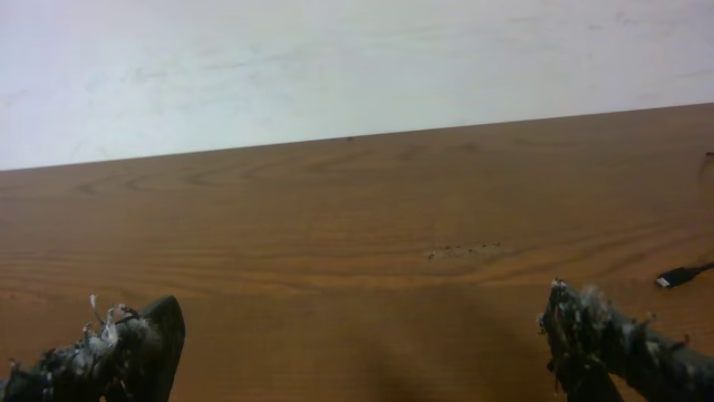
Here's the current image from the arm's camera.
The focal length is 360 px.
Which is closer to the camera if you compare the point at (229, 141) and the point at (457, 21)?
point at (457, 21)
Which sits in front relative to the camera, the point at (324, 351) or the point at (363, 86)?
point at (324, 351)
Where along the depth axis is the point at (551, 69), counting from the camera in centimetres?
53.5
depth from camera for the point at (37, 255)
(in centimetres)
43.9
